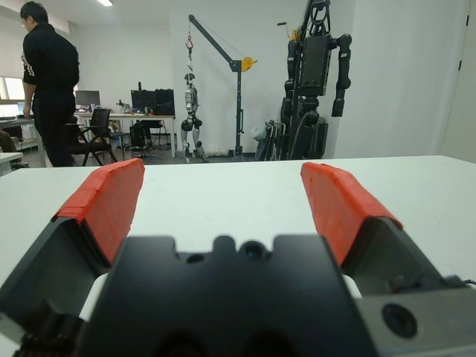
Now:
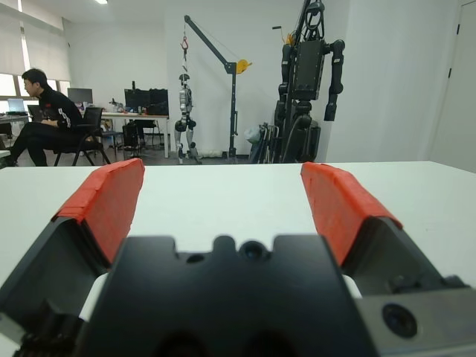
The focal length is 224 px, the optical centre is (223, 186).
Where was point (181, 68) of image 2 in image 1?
[186, 68]
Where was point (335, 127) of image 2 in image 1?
[343, 123]
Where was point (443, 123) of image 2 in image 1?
[454, 116]
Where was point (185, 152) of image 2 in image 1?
[192, 152]
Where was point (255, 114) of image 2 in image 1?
[261, 112]
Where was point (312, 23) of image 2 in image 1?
[317, 18]
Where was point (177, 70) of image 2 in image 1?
[182, 70]
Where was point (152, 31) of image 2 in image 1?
[157, 32]
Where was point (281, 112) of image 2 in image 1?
[287, 109]
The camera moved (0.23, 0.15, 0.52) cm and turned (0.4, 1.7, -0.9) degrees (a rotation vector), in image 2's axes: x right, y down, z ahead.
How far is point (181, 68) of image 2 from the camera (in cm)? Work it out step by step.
Match in image 1: (186, 68)
Lens distortion: small
Corrected for the turn = (186, 68) rotated by (-0.4, -1.7, 0.9) degrees = (181, 69)
Shift in y = 69 - 68 = 1 px, too small to triangulate
Depth ≈ 330.8 cm
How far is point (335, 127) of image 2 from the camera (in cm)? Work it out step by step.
Match in image 1: (343, 123)
Lens distortion: small
Corrected for the turn = (343, 123) rotated by (-0.4, -1.7, 0.9) degrees = (335, 127)
Shift in x = 335 - 335 = 0 px, too small to triangulate
Depth ≈ 293.0 cm
